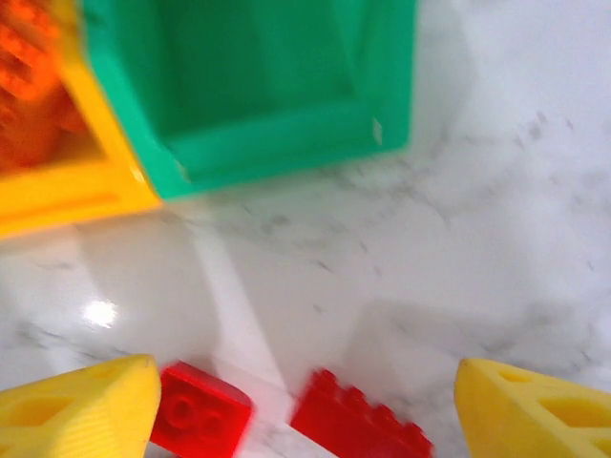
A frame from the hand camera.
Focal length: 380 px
Which is the shorter reach from the fingertips, the red lego near (334, 414) or the blocky orange lego near (36, 109)?
the red lego

Left/right offset of the green bin near (230, 91) with respect to the end effector? Roughly is fine. Spell it out.
forty-four millimetres to the left

The green bin near (230, 91) — how far ahead of the fingertips along the approach axis? Roughly is fine. Spell it out.
one hundred fifty-five millimetres

I'd like to know the vertical offset, gripper frame, from my fingers' line to the green bin near (230, 91). Roughly is fine. Spell it out.
fifty-six millimetres up

